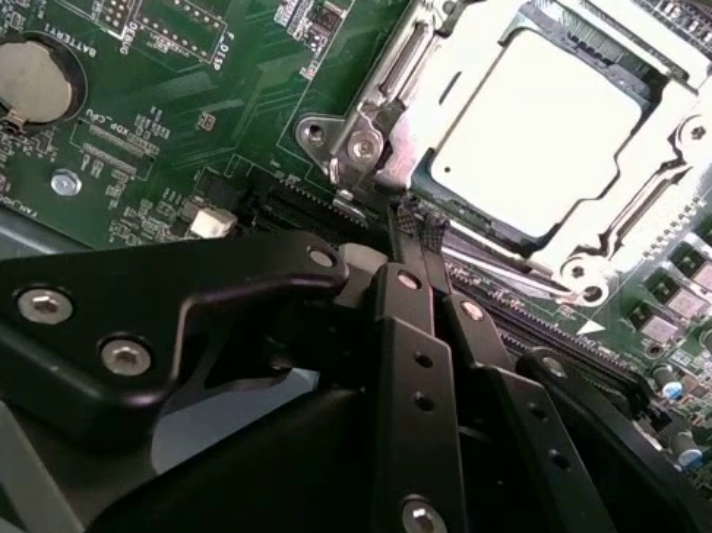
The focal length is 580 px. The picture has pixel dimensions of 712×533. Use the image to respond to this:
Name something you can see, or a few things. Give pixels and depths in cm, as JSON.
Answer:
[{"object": "green circuit board", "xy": [259, 56], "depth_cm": 14.2}]

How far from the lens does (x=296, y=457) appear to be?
0.255 ft

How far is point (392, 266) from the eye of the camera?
12.5cm

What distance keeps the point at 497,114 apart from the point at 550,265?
0.152 ft

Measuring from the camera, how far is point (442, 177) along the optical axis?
147 mm

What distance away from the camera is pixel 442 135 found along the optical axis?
0.143m

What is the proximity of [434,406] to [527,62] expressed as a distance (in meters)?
0.088

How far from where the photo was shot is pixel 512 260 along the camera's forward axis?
163 millimetres

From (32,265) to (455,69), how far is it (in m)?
0.099

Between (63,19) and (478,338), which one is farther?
(63,19)

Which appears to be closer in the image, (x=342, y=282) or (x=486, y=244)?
(x=342, y=282)

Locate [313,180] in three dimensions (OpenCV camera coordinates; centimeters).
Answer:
(-1.1, -2.3, 15.7)

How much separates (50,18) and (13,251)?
62mm

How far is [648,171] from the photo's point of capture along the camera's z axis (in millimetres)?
148

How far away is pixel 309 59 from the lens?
0.142 m

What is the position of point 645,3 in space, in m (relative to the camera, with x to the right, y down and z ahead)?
(0.067, -0.061, 0.133)

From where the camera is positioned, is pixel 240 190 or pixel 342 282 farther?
pixel 240 190

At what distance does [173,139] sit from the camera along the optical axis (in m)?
0.152
